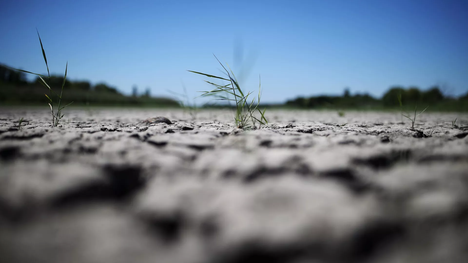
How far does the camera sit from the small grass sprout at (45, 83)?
44.6cm

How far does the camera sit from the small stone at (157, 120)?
54.1cm

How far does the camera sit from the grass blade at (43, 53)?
42.3cm

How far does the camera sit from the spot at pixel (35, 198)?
19.7cm

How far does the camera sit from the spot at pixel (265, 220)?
18.0cm

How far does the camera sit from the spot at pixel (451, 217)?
18.1cm

